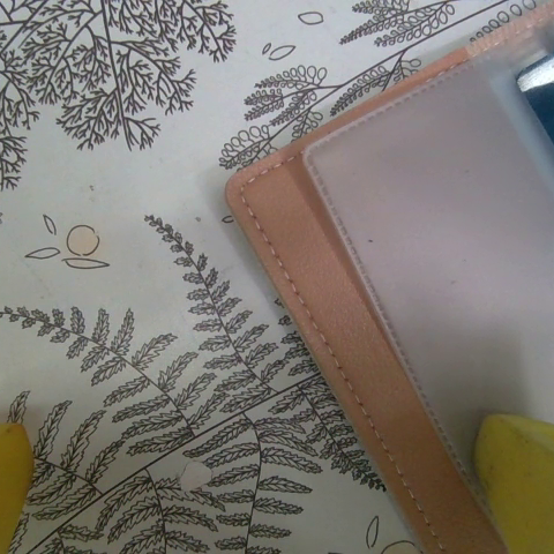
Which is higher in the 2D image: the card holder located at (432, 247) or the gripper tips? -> the card holder located at (432, 247)
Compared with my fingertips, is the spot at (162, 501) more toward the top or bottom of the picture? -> bottom
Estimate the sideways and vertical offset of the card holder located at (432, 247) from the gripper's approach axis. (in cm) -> right 3.9 cm, then up 3.5 cm
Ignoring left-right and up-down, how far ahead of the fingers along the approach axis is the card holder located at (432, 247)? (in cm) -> 2.2 cm
